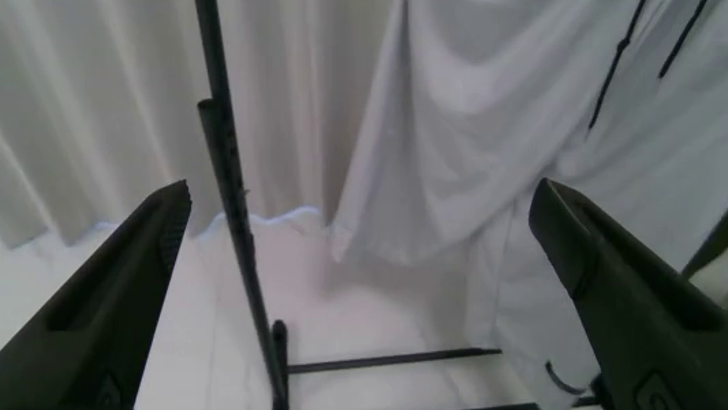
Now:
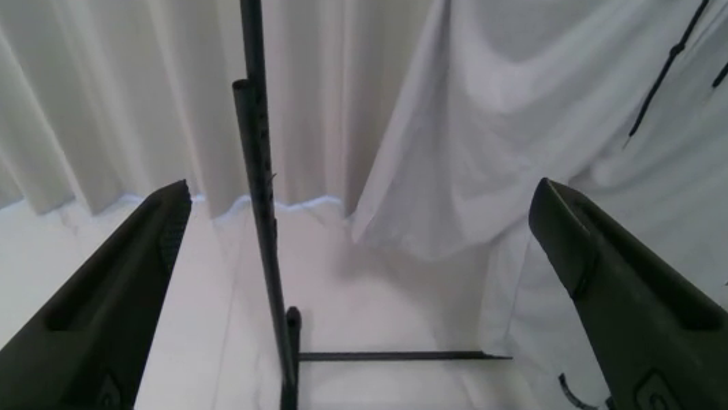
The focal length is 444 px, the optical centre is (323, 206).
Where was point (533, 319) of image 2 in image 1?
[514, 312]
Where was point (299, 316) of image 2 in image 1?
[285, 329]
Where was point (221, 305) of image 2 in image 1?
[206, 325]
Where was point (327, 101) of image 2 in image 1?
[297, 113]
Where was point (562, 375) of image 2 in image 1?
[548, 362]
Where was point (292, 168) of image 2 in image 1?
[268, 182]
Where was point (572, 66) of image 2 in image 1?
[529, 65]
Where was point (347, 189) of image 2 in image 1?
[324, 198]
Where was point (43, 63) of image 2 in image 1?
[5, 93]
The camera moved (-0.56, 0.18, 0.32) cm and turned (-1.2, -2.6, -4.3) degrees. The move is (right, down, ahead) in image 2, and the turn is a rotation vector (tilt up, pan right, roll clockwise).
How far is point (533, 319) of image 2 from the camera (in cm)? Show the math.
Same point in image 1: (514, 312)
Lens distortion: small
Corrected for the turn = (514, 312) rotated by (1.2, 2.6, 4.3) degrees = (529, 319)
Shift in x = 529 - 533 = -4 px, too small to triangulate
Depth ~ 70.7 cm
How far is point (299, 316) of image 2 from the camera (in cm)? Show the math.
Same point in image 1: (285, 329)
Lens distortion: small
Corrected for the turn = (285, 329) rotated by (1.2, 2.6, 4.3) degrees = (297, 316)
Shift in x = 297 - 299 = -2 px, too small to triangulate
Depth ~ 112.0 cm
